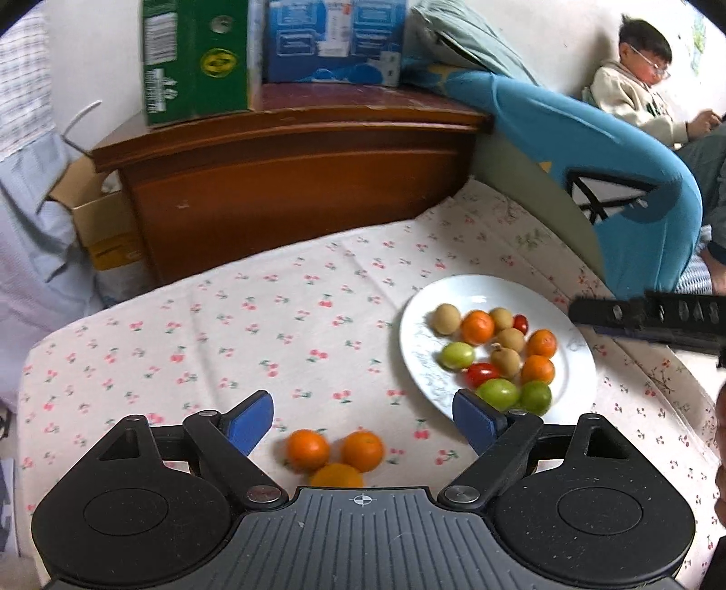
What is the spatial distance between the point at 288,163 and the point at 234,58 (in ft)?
0.457

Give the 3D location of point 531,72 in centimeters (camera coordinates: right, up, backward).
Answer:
(27.3, 39.6, -40.3)

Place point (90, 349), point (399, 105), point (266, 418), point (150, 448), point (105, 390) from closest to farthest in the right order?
point (150, 448)
point (266, 418)
point (105, 390)
point (90, 349)
point (399, 105)

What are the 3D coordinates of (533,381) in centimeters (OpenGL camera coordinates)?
(13.8, -5.5, -24.9)

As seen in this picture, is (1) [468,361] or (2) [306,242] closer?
(1) [468,361]

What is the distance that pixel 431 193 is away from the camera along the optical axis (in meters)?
0.452

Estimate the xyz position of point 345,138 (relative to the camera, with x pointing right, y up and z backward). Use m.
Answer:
(-0.021, 0.200, -0.353)

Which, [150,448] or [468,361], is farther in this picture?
[468,361]

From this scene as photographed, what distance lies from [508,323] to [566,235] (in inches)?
5.12

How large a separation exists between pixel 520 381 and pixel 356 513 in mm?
257

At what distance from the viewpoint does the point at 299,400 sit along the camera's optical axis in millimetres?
258

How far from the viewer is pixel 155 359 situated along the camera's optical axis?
26.5cm

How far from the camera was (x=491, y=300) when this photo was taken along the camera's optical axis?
0.351 metres

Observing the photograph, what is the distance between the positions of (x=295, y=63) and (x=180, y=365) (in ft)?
1.695

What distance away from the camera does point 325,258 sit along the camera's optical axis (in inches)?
15.01

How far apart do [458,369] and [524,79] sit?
0.467 meters

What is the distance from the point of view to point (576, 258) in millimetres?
312

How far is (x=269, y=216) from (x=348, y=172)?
10.9cm

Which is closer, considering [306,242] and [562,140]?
[562,140]

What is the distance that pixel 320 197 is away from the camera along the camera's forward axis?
398 mm

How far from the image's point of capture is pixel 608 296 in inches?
11.03

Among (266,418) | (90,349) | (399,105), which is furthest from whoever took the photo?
(399,105)

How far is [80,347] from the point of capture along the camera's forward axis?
0.844ft
